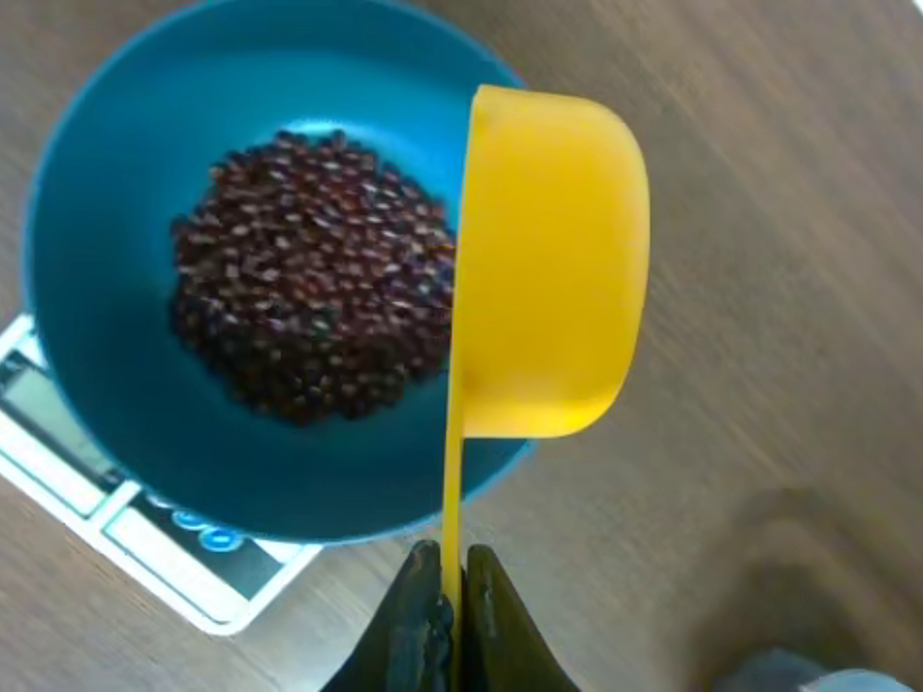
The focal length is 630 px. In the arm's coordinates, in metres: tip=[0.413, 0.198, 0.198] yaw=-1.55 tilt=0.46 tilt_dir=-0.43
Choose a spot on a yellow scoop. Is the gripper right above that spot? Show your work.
Yellow scoop: at (552, 247)
Where the gripper would land: (377, 425)
Offset right in the picture ≈ 0.015 m
Offset up in the picture ≈ 0.050 m
Picture right, in the arm's axes = (cos(yaw), sin(yaw)) = (cos(-1.55), sin(-1.55)) = (0.021, -1.000)
Picture up, in the arm's axes = (-sin(yaw), cos(yaw)) = (1.000, 0.021)
Move = offset right × picture right + offset up × picture up = 0.015 × (0.021, -1.000) + 0.050 × (1.000, 0.021) = (0.050, -0.014) m
Goal = tip + move = (0.413, 0.198) + (0.050, -0.014) = (0.463, 0.184) m
Length of the move = √(0.050² + (-0.014)²) = 0.052 m
Lined up (within 0.02 m)? 0.052 ≥ 0.02, so no
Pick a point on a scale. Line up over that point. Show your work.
Scale: at (216, 573)
Where the gripper would land: (377, 425)
Offset right in the picture ≈ -0.067 m
Offset up in the picture ≈ -0.068 m
Picture right, in the arm's axes = (cos(yaw), sin(yaw)) = (cos(-1.55), sin(-1.55)) = (0.021, -1.000)
Picture up, in the arm's axes = (-sin(yaw), cos(yaw)) = (1.000, 0.021)
Move = offset right × picture right + offset up × picture up = -0.067 × (0.021, -1.000) + (-0.068) × (1.000, 0.021) = (-0.069, 0.066) m
Goal = tip + move = (0.413, 0.198) + (-0.069, 0.066) = (0.344, 0.264) m
Length of the move = √((-0.069)² + 0.066²) = 0.095 m
Lined up before moving (within 0.02 m)? 0.095 ≥ 0.02, so no
